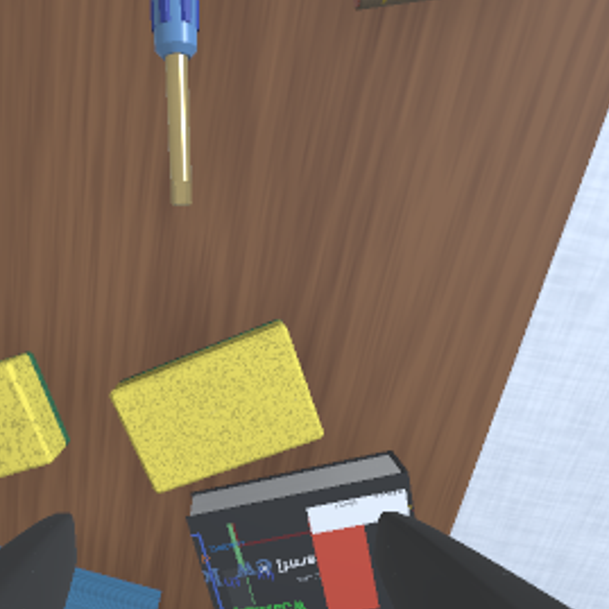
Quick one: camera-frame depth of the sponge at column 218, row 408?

roughly 9.7 in

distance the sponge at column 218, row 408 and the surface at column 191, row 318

roughly 2.1 in

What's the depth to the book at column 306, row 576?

roughly 10.1 in

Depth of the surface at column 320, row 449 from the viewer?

roughly 11.1 in

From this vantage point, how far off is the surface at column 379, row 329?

roughly 11.1 in

